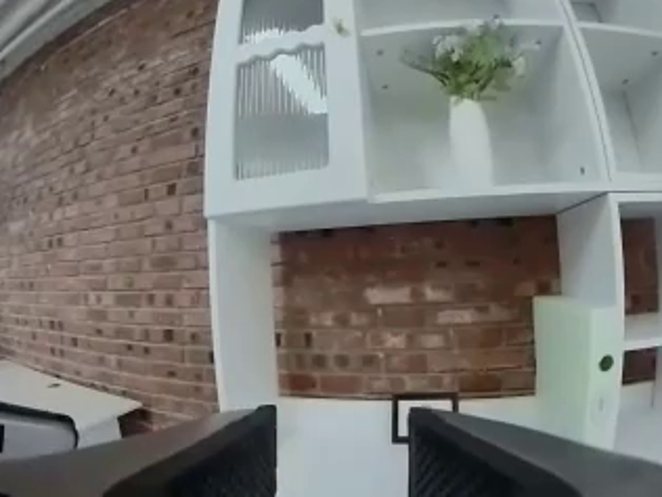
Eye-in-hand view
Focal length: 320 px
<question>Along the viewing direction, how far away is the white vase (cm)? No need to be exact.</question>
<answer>53 centimetres</answer>
